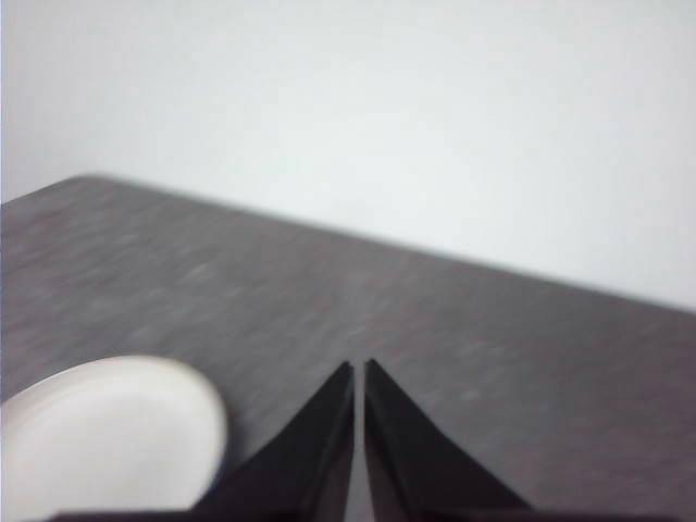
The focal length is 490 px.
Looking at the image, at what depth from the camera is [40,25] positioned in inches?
33.15

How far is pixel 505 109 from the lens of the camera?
0.640 m

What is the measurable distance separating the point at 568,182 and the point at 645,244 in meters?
0.132

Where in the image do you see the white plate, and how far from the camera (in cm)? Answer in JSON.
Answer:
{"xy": [103, 440], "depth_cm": 44.0}

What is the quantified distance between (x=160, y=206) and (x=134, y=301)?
30.4 centimetres

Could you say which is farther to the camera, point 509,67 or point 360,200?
point 360,200

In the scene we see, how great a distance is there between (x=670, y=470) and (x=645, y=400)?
0.299ft

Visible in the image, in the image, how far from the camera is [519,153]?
662mm

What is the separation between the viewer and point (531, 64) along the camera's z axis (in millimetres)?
604

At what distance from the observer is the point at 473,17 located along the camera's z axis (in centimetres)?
60.2

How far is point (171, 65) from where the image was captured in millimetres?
792

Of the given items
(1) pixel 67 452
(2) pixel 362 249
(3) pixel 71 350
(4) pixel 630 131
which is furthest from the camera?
(2) pixel 362 249

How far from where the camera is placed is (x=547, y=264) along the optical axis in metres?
0.725

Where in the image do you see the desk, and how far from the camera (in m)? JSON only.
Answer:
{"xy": [522, 360], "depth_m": 0.580}

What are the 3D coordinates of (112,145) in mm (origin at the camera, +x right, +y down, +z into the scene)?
(-459, -215, 928)

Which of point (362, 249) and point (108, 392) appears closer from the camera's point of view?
point (108, 392)

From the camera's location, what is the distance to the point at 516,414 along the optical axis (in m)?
0.505

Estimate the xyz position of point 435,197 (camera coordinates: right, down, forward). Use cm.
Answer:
(11.9, -9.4, 73.8)

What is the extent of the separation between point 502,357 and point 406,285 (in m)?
0.178
